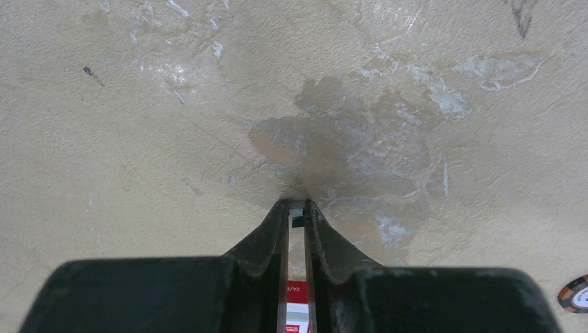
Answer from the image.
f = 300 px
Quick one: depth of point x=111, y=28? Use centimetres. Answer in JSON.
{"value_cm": 10.6}

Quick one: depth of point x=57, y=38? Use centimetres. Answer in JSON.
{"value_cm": 10.8}

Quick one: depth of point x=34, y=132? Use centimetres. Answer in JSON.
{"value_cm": 12.9}

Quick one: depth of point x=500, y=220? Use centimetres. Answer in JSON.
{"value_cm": 15.5}

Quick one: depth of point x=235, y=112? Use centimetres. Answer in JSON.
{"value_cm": 12.3}

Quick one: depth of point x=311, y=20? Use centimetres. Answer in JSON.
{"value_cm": 10.4}

